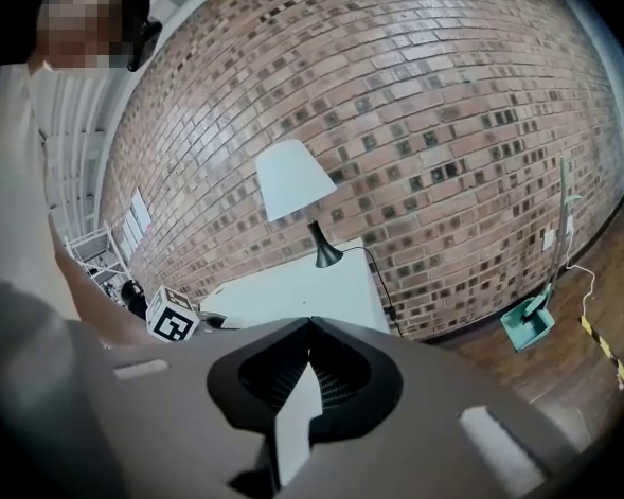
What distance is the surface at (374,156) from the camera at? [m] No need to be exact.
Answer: 0.44
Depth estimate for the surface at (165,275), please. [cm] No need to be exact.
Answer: 105
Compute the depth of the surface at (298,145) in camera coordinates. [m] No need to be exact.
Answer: 0.35
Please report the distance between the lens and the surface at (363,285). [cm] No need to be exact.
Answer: 32
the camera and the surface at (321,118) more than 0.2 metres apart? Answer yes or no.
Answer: yes
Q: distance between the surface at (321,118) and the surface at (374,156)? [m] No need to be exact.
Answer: 0.21
